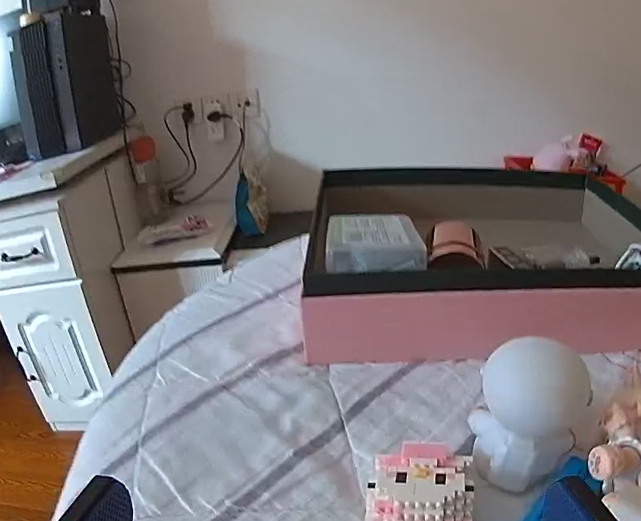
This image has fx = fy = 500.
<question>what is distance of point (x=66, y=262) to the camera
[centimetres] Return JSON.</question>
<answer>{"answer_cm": 100.8}</answer>
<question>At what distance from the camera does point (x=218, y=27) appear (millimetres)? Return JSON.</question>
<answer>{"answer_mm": 1305}</answer>
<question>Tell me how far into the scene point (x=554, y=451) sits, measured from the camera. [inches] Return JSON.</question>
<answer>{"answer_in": 7.3}</answer>
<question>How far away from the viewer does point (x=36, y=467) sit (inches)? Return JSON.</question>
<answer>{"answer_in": 43.4}</answer>
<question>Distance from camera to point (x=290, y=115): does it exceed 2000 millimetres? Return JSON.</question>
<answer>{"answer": false}</answer>
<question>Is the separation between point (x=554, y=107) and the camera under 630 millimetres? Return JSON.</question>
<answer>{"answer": false}</answer>
